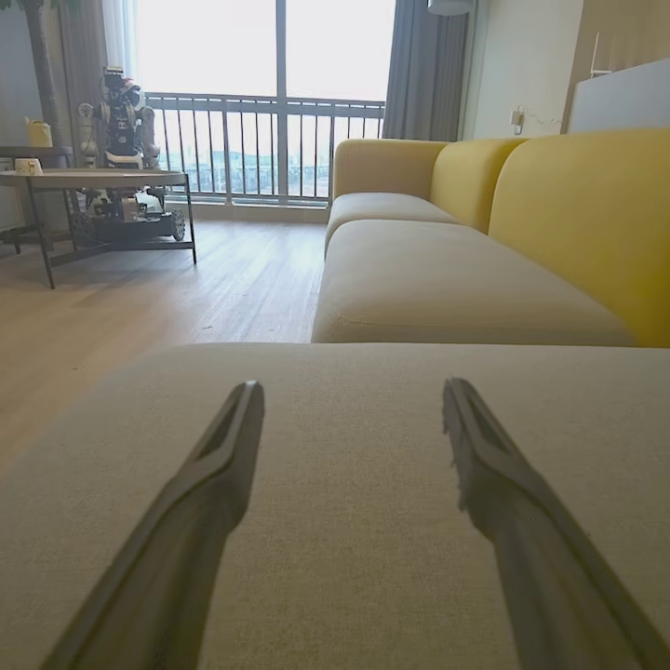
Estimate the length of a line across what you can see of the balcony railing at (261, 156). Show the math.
Real size ≈ 84.1 cm
Opposite edges: (260, 202), (264, 97)
Size in the image = sqrt((264 - 260)^2 + (202 - 97)^2) = 105 px
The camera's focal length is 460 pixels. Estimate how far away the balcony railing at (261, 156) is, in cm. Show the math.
Distance = focal length * real size / size in the image = 460 * 84.1 / 105 = 368.4 cm
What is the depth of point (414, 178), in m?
2.859
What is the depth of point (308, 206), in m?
3.938
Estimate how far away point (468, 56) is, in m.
3.276
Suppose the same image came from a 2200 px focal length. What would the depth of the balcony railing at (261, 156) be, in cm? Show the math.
Distance = focal length * real size / size in the image = 2200 * 84.1 / 105 = 1762.1 cm
